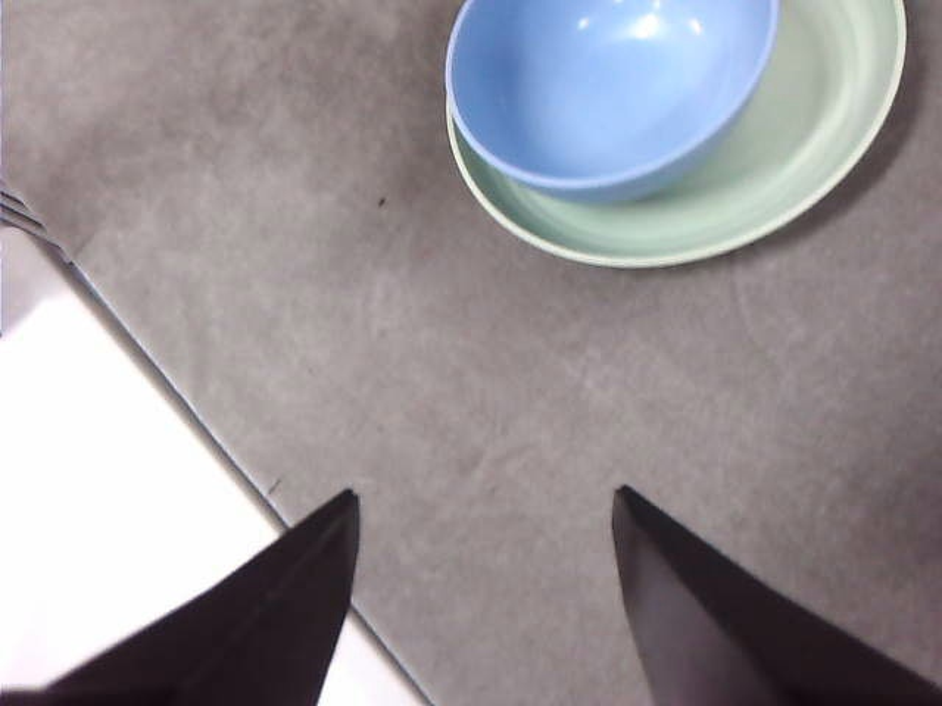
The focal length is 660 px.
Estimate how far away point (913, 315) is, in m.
0.260
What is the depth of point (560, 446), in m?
0.293
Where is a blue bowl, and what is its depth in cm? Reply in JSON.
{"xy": [590, 99], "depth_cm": 33.2}
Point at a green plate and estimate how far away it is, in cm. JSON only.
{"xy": [816, 113], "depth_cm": 28.7}
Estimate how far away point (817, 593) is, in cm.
24.6
